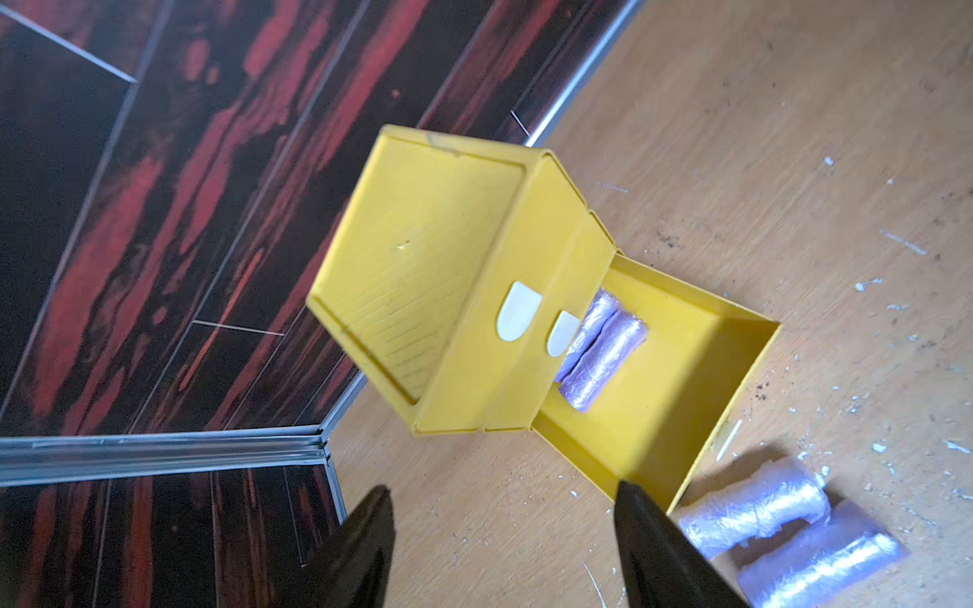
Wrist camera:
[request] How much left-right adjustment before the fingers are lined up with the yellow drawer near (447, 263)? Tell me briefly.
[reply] That's 3.4 centimetres left.
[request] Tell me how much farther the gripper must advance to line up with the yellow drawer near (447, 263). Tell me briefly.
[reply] 15.8 centimetres along the approach axis.
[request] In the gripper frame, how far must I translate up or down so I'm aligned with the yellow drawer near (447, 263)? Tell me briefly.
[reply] Move 0.8 centimetres up.
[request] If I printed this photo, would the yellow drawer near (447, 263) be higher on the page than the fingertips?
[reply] Yes.
